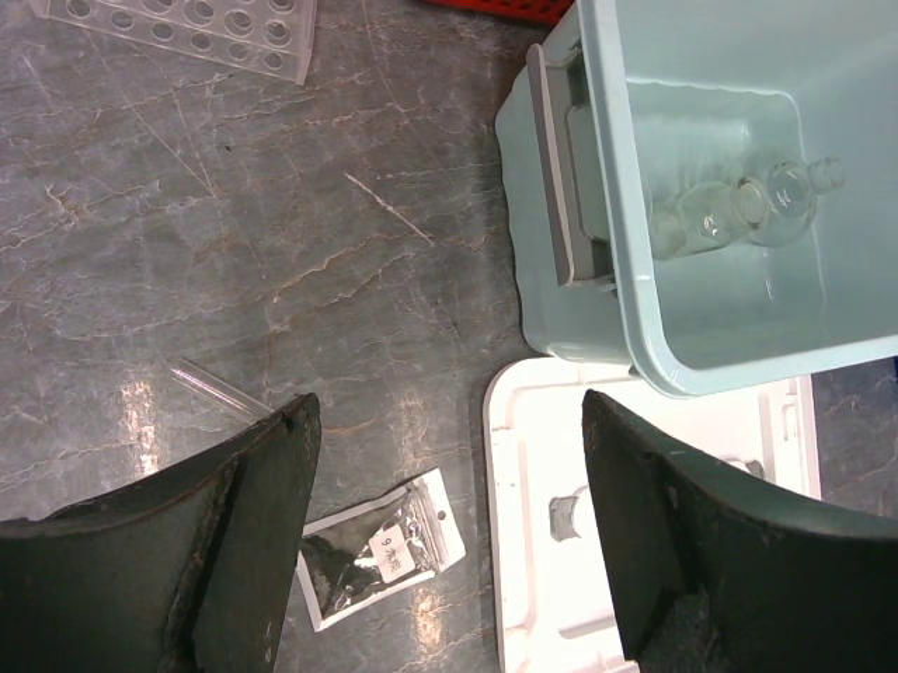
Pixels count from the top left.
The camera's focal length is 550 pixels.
In camera coordinates, the packet has a depth of 322 millimeters.
In camera coordinates, the teal bin has a depth of 382 millimeters.
The estimated width of the packet is 57 millimeters.
The real-world length of the packet comes to approximately 95 millimeters.
